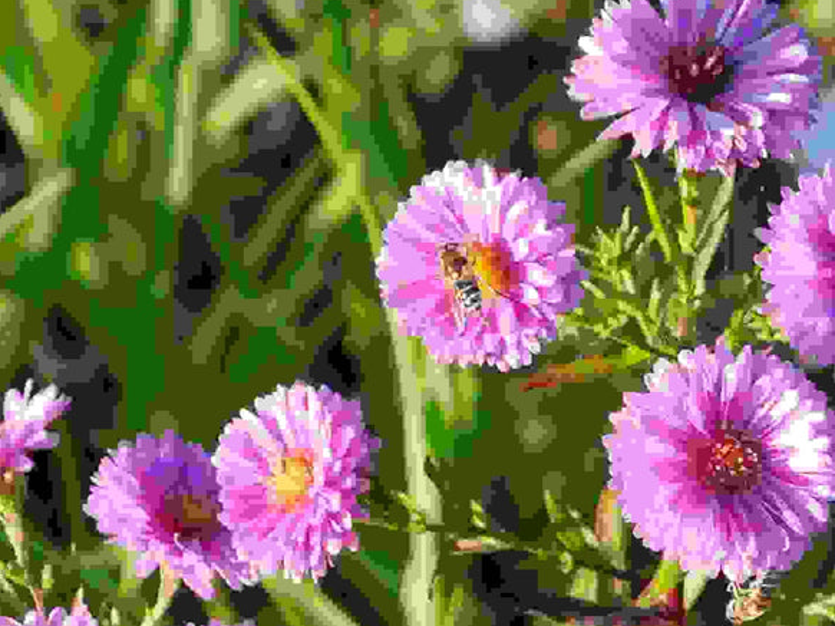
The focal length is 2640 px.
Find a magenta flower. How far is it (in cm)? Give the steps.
Location: (697, 78)
Edges: (577, 58), (815, 98)
Size in the image = sqrt((815 - 577)^2 + (98 - 58)^2) = 241 px
Physical size: about 3.5 cm
Depth = focal length * physical size / size in the image = 2640 * 3.5 / 241 = 38.3 cm
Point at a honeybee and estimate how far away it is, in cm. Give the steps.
Location: (471, 276)
Edges: (459, 332), (472, 243)
Size in the image = sqrt((472 - 459)^2 + (332 - 243)^2) = 90 px
Physical size: about 1.3 cm
Depth = focal length * physical size / size in the image = 2640 * 1.3 / 90 = 38.1 cm
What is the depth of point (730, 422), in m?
0.367
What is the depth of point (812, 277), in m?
0.372
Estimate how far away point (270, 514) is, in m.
0.383
